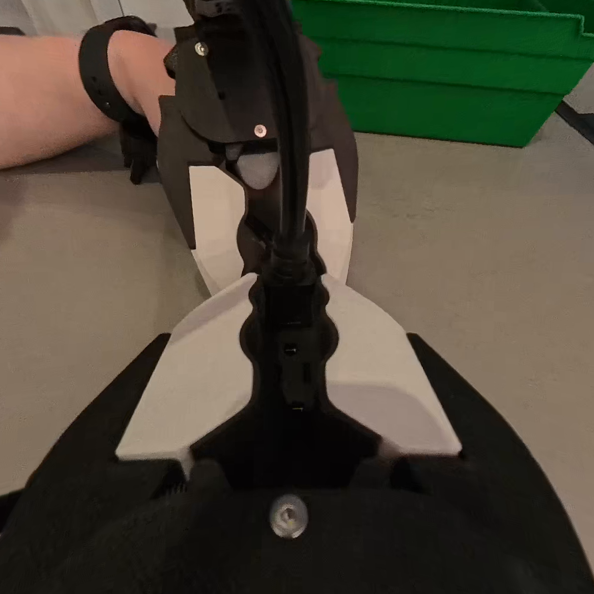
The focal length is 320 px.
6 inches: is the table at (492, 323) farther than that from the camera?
Yes
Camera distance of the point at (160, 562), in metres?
The depth is 0.046 metres.
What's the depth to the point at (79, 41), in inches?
The depth is 8.3 inches.
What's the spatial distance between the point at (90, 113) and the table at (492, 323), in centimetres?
About 31.2 centimetres apart.
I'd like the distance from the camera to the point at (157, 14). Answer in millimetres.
Close to 2103 millimetres.
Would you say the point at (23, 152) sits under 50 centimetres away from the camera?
Yes
